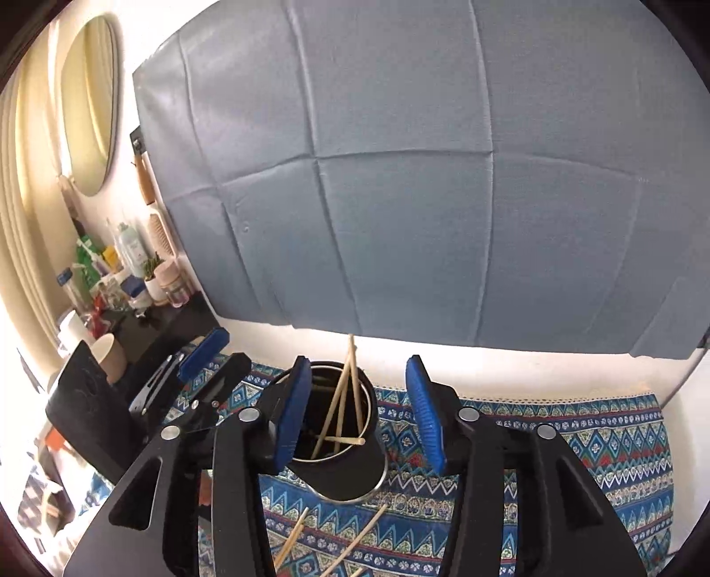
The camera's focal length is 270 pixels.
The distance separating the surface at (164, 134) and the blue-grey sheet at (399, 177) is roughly 43 cm.
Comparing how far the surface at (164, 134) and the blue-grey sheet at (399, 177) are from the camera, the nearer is the blue-grey sheet at (399, 177).
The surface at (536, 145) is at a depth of 21 cm.
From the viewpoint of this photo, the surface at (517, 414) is 31 cm away.
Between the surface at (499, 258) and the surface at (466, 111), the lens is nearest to the surface at (466, 111).
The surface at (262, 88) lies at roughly 26 cm from the camera.
